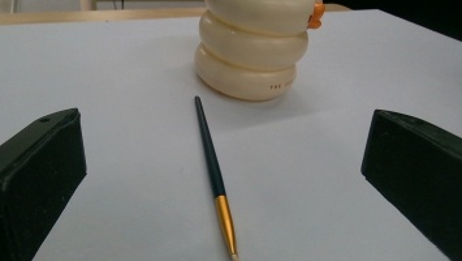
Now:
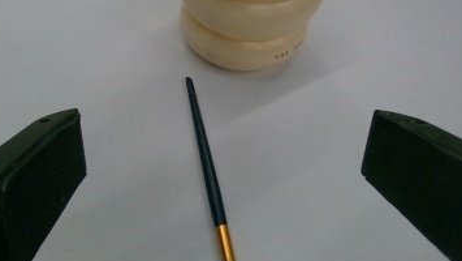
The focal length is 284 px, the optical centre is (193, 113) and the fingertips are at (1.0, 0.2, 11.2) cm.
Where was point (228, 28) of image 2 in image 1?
[235, 55]
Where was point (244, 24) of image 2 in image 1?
[248, 52]
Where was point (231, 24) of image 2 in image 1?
[238, 51]
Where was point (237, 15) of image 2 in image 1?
[243, 44]
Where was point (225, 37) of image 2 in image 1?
[232, 65]
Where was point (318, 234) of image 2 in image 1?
[312, 220]
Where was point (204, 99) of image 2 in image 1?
[209, 114]
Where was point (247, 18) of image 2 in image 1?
[251, 48]
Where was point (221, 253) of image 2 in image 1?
[220, 221]
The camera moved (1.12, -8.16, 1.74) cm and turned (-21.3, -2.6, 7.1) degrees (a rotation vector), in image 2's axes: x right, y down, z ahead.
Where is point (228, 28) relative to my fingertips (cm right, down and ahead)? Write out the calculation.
Same point in image 1: (235, 55)
Lens distortion: small
With the camera's turn undone = (235, 55) rotated by (21.3, 2.6, -7.1) degrees = (240, -78)
Disparity in y = -78 - 28 = -106 px
Pixels from centre = -78 - 113 = -191 px
Depth = (focal length · move down - pixels from centre · move ahead) / disparity = (284 · (-8.16) - (-191) · 1.74) / (-106) = (-2317.44 - (-332.34)) / (-106) = -1985.1 / (-106) = 18.7 cm
Right of the camera = (x - centre x) · depth / focal length = (228 - 193) · 18.7 / 284 = 2.3 cm
Down from the camera = (y - centre y) · depth / focal length = (28 - 113) · 18.7 / 284 = -5.6 cm
From the fingertips = (right, down, depth) - fingertips = (2.3, -5.6, 18.7) - (1.0, 0.2, 11.2) = (1.3, -5.8, 7.5) cm
Is that point where the fingertips would close? no
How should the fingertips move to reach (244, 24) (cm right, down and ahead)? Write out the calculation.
Same point in image 1: (248, 52)
Lens distortion: small
With the camera's turn undone = (248, 52) rotated by (21.3, 2.6, -7.1) degrees = (256, -85)
Disparity in y = -85 - 24 = -109 px
Pixels from centre = -85 - 113 = -198 px
Depth = (focal length · move down - pixels from centre · move ahead) / disparity = (284 · (-8.16) - (-198) · 1.74) / (-109) = (-2317.44 - (-344.52)) / (-109) = -1972.92 / (-109) = 18.1 cm
Right of the camera = (x - centre x) · depth / focal length = (244 - 193) · 18.1 / 284 = 3.3 cm
Down from the camera = (y - centre y) · depth / focal length = (24 - 113) · 18.1 / 284 = -5.7 cm
From the fingertips = (right, down, depth) - fingertips = (3.3, -5.7, 18.1) - (1.0, 0.2, 11.2) = (2.3, -5.9, 6.9) cm
Is that point where the fingertips would close? no
